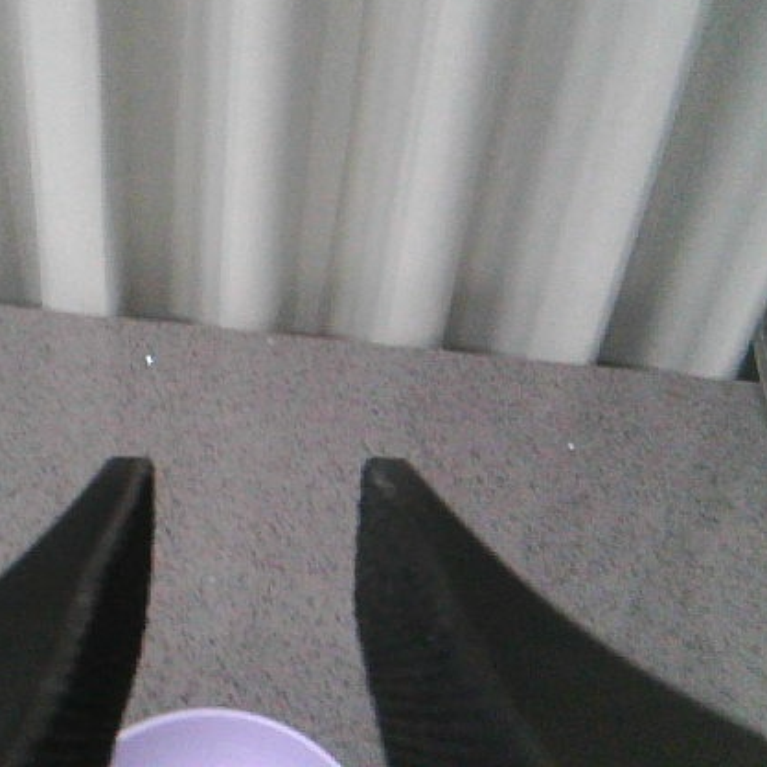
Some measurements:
The distance separating the round lavender plastic bowl from the fingertips is 29.4 centimetres.
